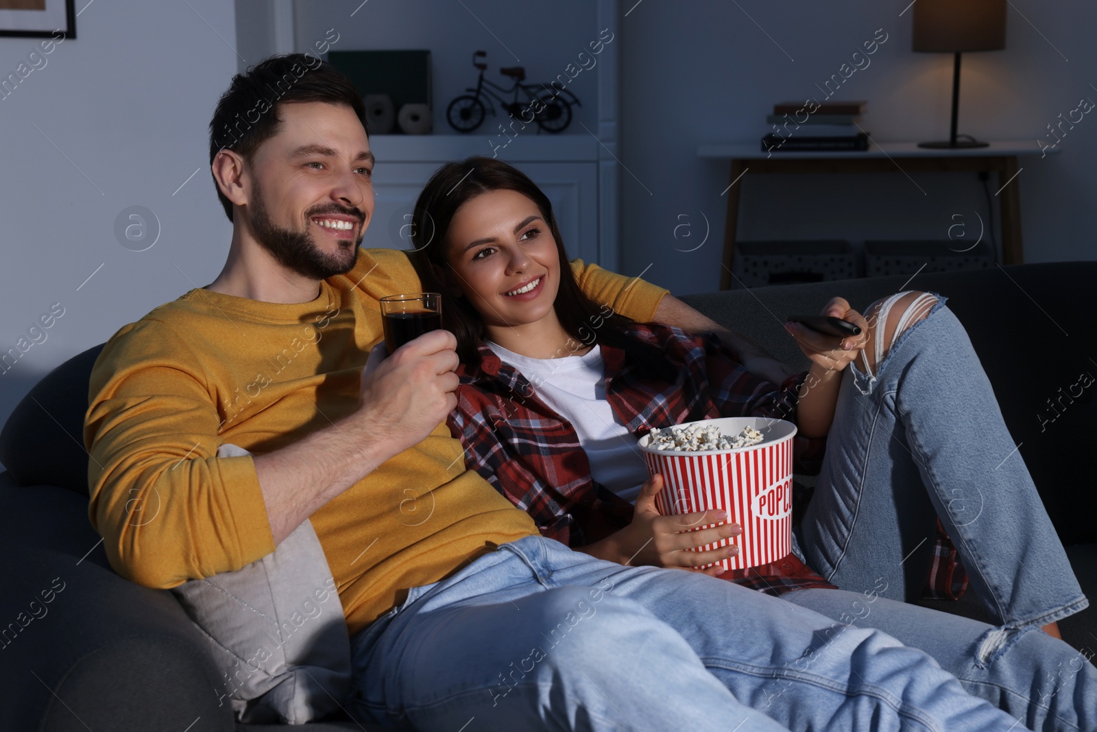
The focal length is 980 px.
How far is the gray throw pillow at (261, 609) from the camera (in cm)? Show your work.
Opposite edges: (246, 565), (322, 717)
Actual size ≈ 19.5 cm
Size in the image = √((322 − 246)² + (717 − 565)²) = 170 px
Depth = focal length × actual size ÷ size in the image = 980 × 19.5 ÷ 170 = 112.4 cm
